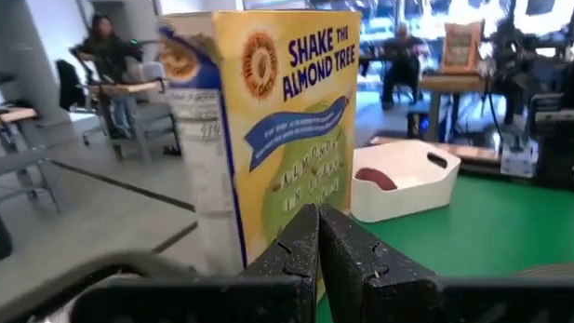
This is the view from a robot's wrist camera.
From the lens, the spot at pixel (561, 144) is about 0.5 m away.
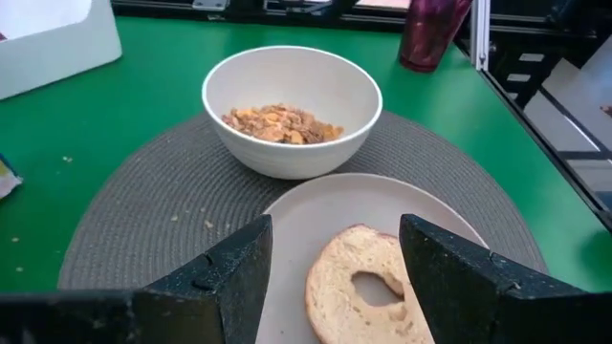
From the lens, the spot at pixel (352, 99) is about 0.3 m away.
